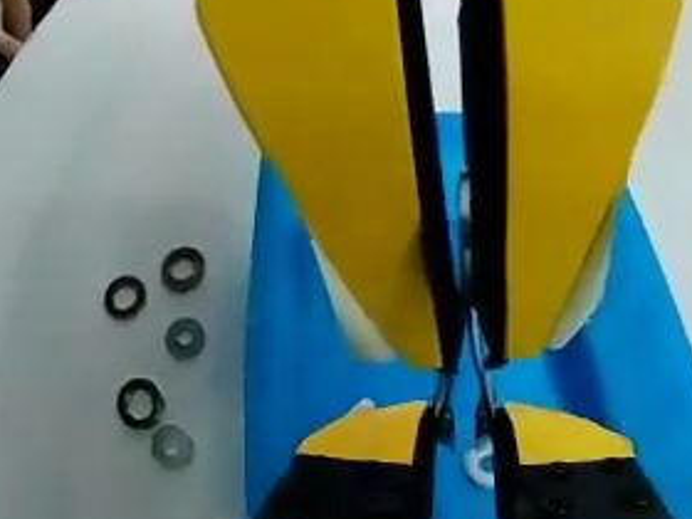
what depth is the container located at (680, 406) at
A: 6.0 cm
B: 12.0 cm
B: 12.0 cm
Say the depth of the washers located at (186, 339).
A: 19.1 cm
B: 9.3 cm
A: 19.1 cm
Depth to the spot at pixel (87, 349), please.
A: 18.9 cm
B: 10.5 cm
A: 18.9 cm
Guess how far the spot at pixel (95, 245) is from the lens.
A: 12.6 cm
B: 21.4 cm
B: 21.4 cm
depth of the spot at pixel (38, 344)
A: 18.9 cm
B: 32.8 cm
A: 18.9 cm
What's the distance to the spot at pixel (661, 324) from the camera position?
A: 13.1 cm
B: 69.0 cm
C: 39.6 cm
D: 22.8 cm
A: 13.1 cm
